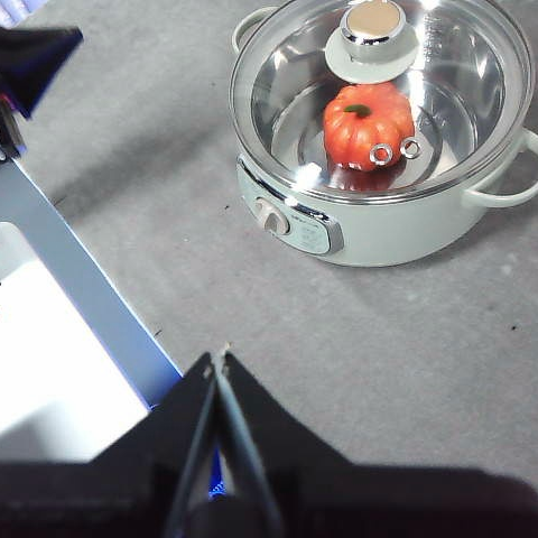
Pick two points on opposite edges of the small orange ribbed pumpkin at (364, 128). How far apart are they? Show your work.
True span ≈ 7.8 cm
Edges: (323, 130), (413, 126)
Span in the image = √((413 - 323)² + (130 - 126)²) = 90 px
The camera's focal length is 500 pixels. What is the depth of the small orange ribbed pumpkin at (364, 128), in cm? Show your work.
Depth = focal length × true span / span in the image = 500 × 7.8 / 90 = 43.3 cm
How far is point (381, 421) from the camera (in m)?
0.438
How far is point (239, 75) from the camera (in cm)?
46.4
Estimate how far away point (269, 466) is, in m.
0.076
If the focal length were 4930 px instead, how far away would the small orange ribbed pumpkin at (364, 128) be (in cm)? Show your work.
Depth = focal length × true span / span in the image = 4930 × 7.8 / 90 = 427.3 cm
